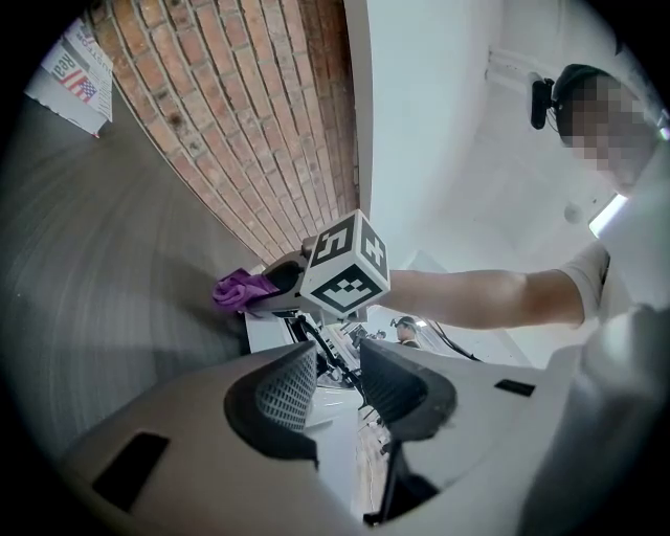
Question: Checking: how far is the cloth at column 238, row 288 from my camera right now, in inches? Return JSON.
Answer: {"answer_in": 7.5}

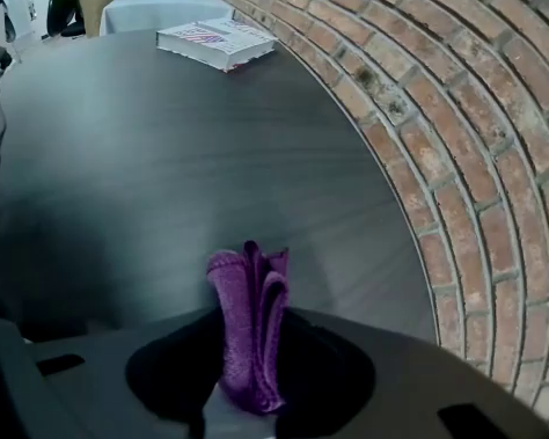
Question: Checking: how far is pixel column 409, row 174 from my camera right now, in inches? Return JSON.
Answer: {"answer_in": 11.3}

